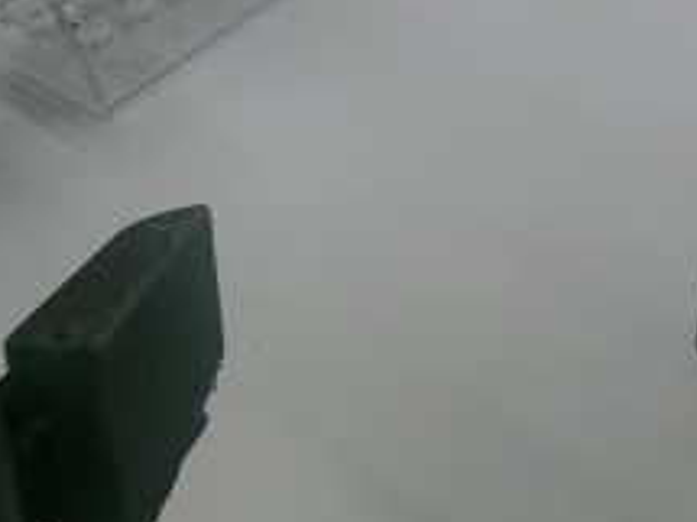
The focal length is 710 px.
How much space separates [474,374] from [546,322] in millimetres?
28

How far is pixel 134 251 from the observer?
3.48 inches

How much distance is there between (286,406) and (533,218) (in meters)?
0.10

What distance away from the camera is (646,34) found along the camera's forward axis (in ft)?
0.98

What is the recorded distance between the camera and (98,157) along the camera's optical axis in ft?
0.97

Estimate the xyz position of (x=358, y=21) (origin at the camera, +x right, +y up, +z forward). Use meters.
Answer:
(0.005, 0.114, 0.336)

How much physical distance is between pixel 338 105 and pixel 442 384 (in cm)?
13.9

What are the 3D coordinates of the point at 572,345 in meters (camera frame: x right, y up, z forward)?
(0.066, -0.025, 0.204)

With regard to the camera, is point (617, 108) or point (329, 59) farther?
point (329, 59)

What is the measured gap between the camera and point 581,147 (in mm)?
257

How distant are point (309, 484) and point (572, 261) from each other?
0.353 feet

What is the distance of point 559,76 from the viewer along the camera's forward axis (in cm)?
28.7

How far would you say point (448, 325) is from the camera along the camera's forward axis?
216 millimetres

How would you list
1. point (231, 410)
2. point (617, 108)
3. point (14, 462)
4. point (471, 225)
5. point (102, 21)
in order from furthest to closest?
point (102, 21)
point (617, 108)
point (471, 225)
point (231, 410)
point (14, 462)

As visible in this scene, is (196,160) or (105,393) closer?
(105,393)

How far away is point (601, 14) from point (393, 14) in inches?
3.80

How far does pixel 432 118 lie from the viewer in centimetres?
28.1

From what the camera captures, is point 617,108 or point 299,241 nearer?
point 299,241

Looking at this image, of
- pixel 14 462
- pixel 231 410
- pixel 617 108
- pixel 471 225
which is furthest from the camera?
pixel 617 108

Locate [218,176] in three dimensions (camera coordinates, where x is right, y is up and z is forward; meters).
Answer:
(-0.049, 0.032, 0.277)

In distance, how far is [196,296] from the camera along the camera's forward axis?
92mm

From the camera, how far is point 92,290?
81 millimetres

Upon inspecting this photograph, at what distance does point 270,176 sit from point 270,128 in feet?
0.10
